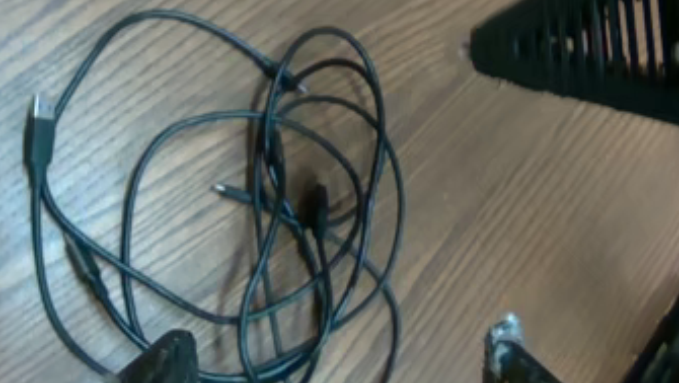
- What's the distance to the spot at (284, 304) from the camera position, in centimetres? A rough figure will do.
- 43 centimetres.
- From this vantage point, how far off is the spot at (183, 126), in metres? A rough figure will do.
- 0.42 metres.
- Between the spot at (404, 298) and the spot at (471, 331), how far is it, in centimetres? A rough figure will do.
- 6 centimetres.
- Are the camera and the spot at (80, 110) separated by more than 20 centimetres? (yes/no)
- Yes.
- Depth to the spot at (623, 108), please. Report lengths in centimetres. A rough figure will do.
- 19 centimetres.
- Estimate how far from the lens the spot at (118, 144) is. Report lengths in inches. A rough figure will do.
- 16 inches.
